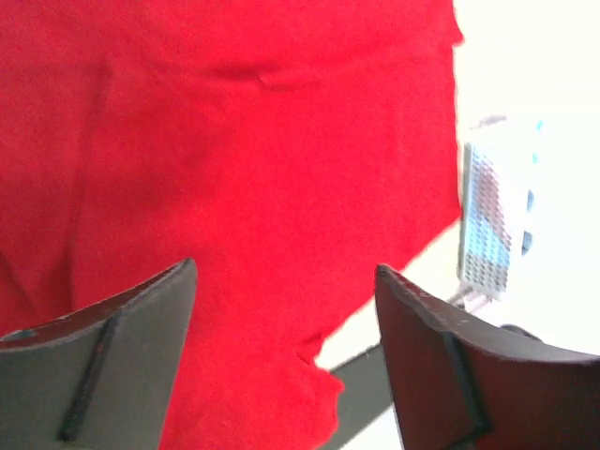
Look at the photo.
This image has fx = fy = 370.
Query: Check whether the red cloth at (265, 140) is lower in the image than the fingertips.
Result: No.
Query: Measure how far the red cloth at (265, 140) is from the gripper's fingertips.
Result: 7.4in.
